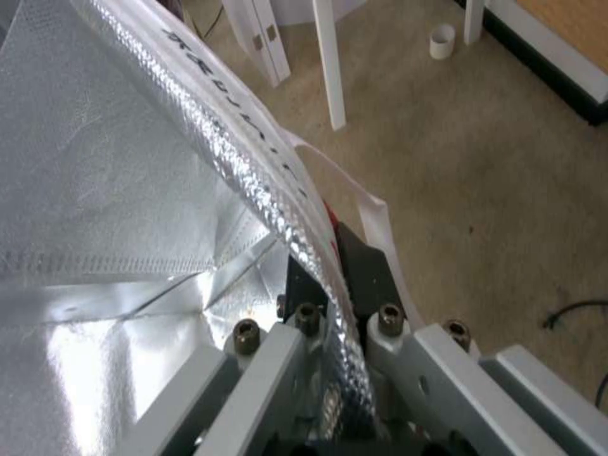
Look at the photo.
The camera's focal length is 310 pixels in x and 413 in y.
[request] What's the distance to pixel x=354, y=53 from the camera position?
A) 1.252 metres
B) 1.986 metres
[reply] A
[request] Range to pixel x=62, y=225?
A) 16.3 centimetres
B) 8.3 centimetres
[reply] A
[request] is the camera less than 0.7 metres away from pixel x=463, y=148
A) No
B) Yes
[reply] A
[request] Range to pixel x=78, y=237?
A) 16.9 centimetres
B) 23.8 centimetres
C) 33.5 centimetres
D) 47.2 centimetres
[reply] A
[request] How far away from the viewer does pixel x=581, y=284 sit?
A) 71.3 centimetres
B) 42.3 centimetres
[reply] A
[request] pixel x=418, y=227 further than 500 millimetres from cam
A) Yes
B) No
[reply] A
